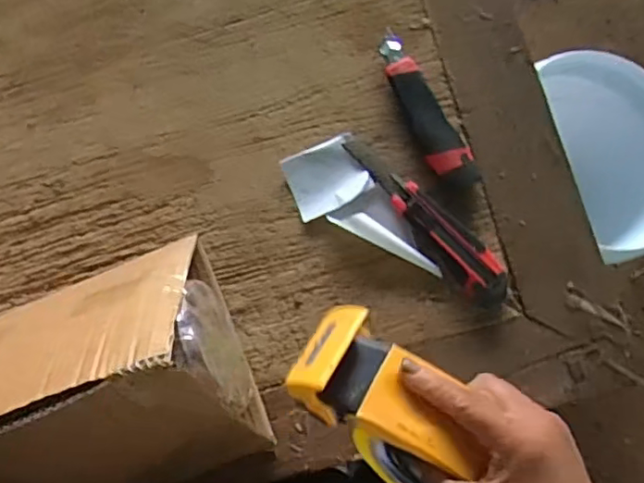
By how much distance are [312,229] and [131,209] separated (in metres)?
0.186

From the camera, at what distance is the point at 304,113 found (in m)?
0.580

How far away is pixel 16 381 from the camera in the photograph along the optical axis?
0.410 m

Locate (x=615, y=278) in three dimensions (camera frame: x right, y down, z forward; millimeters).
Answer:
(559, 71, 1104)

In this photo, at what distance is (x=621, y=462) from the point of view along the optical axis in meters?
1.061

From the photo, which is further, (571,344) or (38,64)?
(38,64)

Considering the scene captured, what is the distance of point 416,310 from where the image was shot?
552mm

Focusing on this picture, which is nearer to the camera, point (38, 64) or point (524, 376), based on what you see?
point (524, 376)

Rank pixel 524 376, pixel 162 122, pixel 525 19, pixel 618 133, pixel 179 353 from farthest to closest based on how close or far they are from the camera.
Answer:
pixel 525 19
pixel 618 133
pixel 162 122
pixel 524 376
pixel 179 353

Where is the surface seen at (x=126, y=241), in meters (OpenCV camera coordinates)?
(-0.199, 0.000, 0.590)

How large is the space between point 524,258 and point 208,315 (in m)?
0.293

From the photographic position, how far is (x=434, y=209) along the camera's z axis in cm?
54.6

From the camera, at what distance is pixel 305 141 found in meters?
0.576

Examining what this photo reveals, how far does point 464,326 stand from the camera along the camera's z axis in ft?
1.773

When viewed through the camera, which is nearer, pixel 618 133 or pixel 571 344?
pixel 571 344

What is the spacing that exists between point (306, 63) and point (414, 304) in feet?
0.858

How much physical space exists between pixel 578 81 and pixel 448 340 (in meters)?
0.475

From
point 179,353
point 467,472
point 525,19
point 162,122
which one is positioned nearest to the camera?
point 467,472

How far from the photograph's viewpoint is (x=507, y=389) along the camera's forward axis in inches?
15.09

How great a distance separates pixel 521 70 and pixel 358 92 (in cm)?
15.6

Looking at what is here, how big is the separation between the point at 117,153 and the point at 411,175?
0.301m

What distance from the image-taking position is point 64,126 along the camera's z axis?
602mm

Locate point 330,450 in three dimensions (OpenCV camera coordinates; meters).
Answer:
(0.008, 0.196, 0.544)
